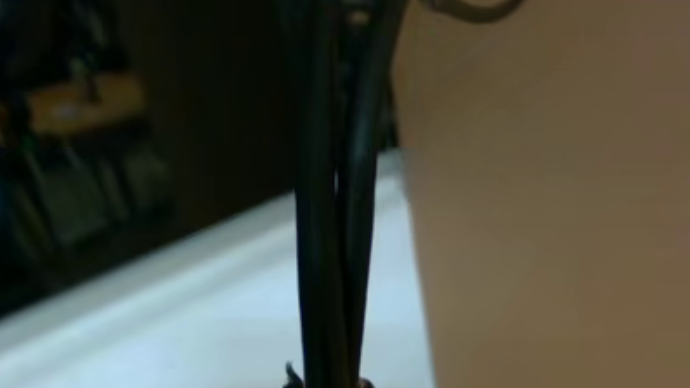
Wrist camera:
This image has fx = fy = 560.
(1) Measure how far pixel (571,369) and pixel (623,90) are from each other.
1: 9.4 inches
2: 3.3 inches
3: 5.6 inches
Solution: 1: 9.4 inches
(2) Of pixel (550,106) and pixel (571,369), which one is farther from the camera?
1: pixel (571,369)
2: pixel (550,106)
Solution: 1: pixel (571,369)
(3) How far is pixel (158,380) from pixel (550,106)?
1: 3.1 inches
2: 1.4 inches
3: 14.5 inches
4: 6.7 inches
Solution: 3: 14.5 inches
